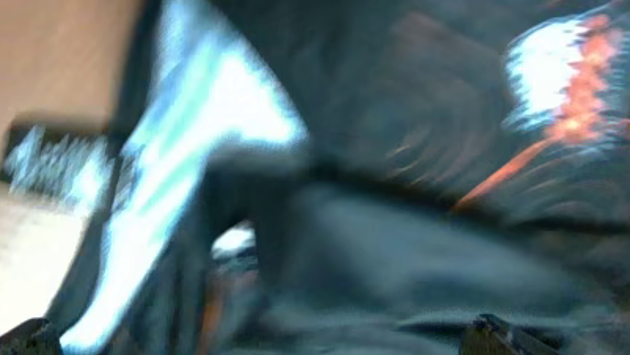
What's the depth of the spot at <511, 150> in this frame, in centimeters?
26.6 centimeters
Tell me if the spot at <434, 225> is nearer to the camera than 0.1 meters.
No
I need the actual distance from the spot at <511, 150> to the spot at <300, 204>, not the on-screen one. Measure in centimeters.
11.1 centimeters
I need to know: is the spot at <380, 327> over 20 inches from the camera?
No
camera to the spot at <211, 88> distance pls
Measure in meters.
0.223 meters
